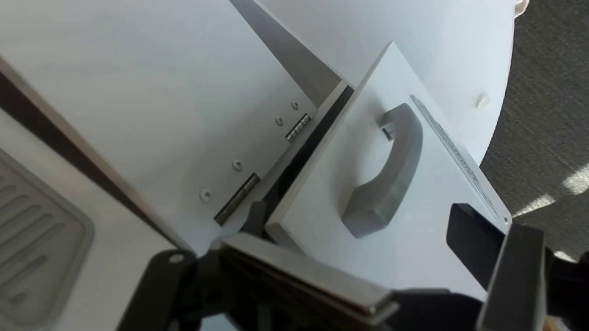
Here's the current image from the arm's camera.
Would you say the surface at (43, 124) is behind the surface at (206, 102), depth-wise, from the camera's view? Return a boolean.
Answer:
False
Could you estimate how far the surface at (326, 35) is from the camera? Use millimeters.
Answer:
Approx. 433mm.
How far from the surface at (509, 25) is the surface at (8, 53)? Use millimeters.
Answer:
Approx. 424mm.
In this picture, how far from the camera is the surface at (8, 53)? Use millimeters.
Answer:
Approx. 143mm.
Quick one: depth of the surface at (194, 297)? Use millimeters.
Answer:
Approx. 101mm.
